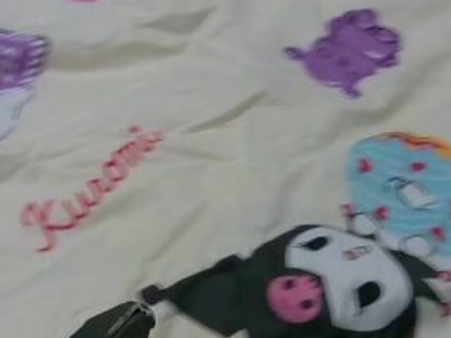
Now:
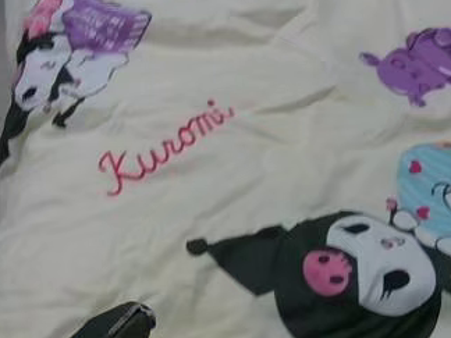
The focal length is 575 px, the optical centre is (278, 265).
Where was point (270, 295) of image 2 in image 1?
[241, 333]
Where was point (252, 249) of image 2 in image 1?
[211, 286]
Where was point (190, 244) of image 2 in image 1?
[143, 292]
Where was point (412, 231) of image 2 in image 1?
[374, 236]
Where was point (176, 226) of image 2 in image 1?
[123, 275]
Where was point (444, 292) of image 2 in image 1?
[419, 297]
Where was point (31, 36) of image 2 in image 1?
out of view
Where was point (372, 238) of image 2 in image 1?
[335, 251]
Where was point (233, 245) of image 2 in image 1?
[190, 285]
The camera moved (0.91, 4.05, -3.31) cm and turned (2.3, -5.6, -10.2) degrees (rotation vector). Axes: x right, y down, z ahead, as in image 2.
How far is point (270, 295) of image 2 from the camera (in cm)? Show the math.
In image 1: (241, 333)
Lens distortion: small
Corrected for the turn = (241, 333) rotated by (-2.3, 5.6, 10.2) degrees = (283, 354)
Disparity in y = 354 - 295 = 59 px
Pixels from centre = 354 - 265 = 89 px
Depth = (focal length * move down - pixels from centre * move ahead) / disparity = (575 * 4.05 - 89 * (-3.31)) / 59 = (2328.75 - (-294.59)) / 59 = 2623.34 / 59 = 44.5 cm
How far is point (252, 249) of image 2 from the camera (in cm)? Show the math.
In image 1: (211, 286)
Lens distortion: small
Corrected for the turn = (211, 286) rotated by (-2.3, 5.6, 10.2) degrees = (262, 302)
Disparity in y = 302 - 249 = 53 px
Pixels from centre = 302 - 265 = 37 px
Depth = (focal length * move down - pixels from centre * move ahead) / disparity = (575 * 4.05 - 37 * (-3.31)) / 53 = (2328.75 - (-122.47)) / 53 = 2451.22 / 53 = 46.2 cm
